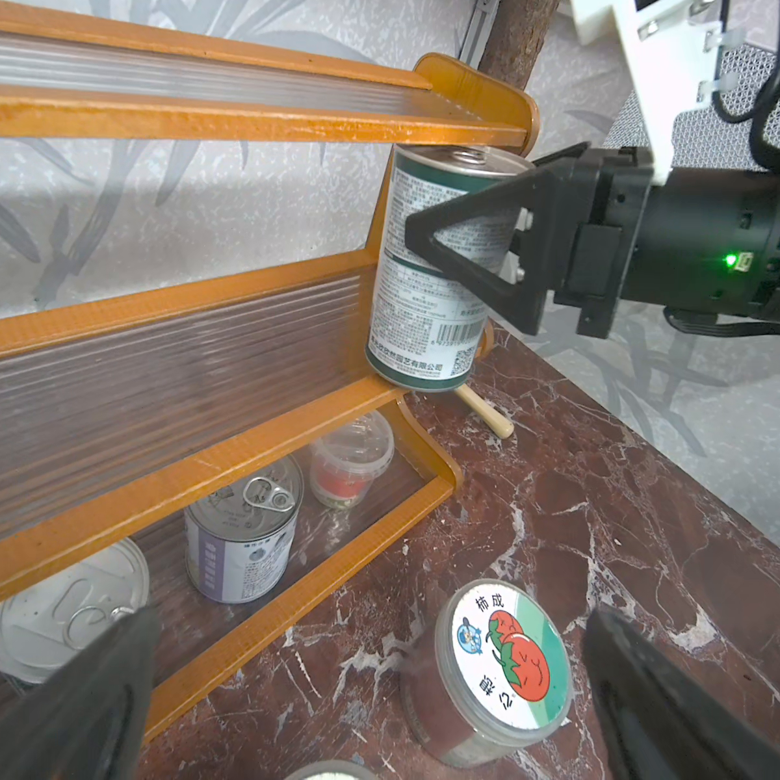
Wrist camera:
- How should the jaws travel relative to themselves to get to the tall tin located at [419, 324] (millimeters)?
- About 30 mm to the right, 6 mm up and 175 mm forward.
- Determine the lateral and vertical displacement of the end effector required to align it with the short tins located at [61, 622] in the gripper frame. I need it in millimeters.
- Aligning the claw with the short tins located at [61, 622] in the gripper's frame takes 157 mm to the left and 114 mm down.
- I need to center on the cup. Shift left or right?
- I'd say left.
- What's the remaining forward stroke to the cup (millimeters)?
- About 210 mm, forward only.
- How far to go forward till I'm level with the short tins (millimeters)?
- About 88 mm along the axis.
